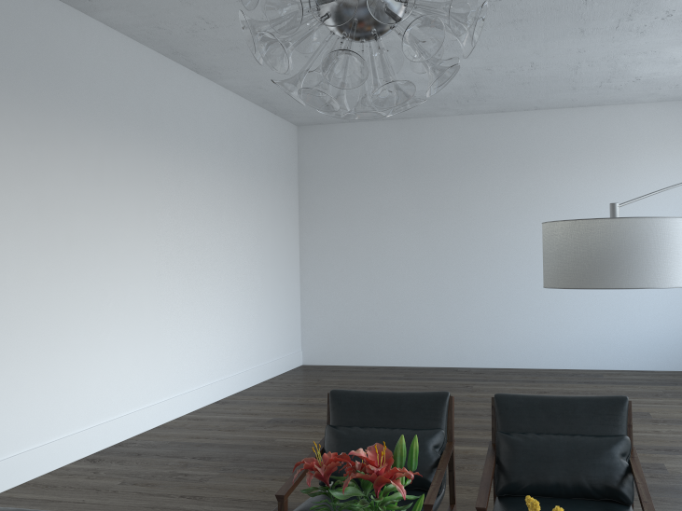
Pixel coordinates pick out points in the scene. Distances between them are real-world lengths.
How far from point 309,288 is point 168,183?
162 inches

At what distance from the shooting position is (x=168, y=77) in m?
7.35

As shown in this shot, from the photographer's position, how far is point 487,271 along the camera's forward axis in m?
10.5

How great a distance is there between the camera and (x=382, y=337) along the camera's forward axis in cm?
1087

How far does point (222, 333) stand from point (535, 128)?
4.77 metres

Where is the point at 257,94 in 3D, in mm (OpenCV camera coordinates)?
(-911, -1764, 9043)

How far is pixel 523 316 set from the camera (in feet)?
34.2

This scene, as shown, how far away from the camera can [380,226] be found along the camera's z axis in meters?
10.9

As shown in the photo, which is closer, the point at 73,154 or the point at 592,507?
the point at 592,507

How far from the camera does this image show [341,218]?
36.1 ft

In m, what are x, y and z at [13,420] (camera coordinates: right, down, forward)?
(-2.05, 1.03, 5.11)

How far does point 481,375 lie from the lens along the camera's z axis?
9862 millimetres

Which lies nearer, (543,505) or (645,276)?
(645,276)

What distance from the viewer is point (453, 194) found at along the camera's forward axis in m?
10.6

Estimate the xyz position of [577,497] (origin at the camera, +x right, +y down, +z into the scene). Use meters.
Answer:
(1.06, 1.08, 3.73)

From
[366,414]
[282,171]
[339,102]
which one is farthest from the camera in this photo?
[282,171]

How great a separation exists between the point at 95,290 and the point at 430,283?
5513 millimetres

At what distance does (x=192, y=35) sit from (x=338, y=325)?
17.2 ft

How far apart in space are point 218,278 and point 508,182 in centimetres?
411

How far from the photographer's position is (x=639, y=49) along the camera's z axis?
7530mm

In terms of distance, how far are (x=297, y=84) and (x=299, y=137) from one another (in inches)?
369

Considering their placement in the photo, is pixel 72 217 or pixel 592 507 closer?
pixel 592 507

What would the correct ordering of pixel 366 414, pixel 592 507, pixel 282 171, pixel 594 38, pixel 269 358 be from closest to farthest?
pixel 592 507, pixel 366 414, pixel 594 38, pixel 269 358, pixel 282 171
